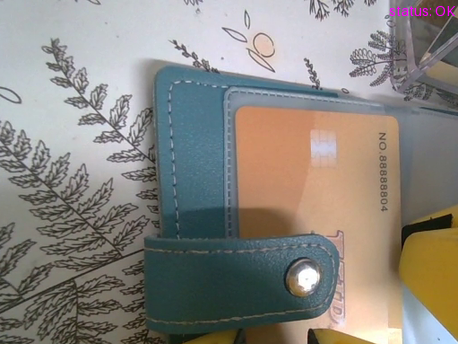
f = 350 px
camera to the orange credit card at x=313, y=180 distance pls approximately 100 mm
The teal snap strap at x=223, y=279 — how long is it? approximately 46 mm
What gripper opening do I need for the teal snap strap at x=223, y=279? approximately 20 mm
